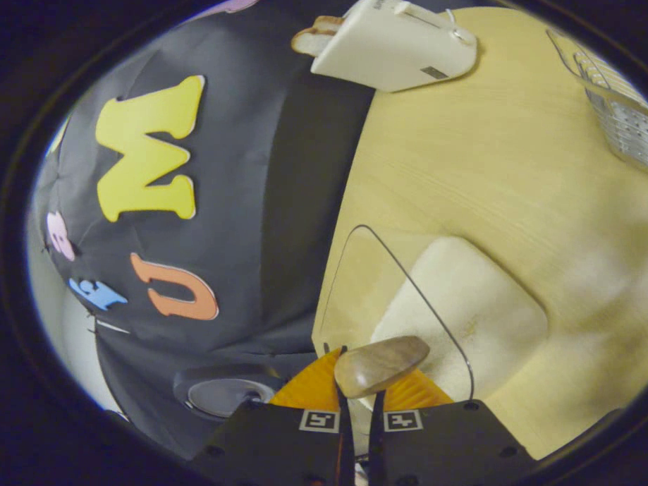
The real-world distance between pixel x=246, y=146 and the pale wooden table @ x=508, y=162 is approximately 0.42 m.
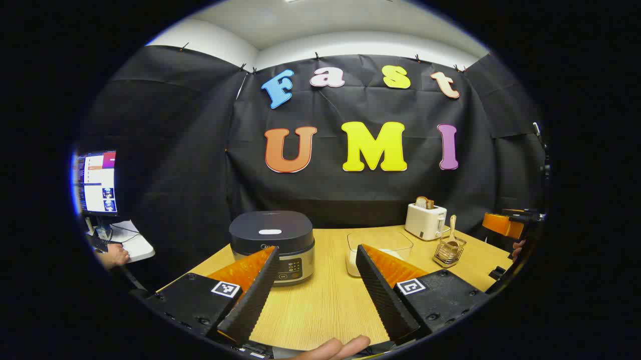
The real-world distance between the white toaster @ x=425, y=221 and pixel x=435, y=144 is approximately 0.44 m.
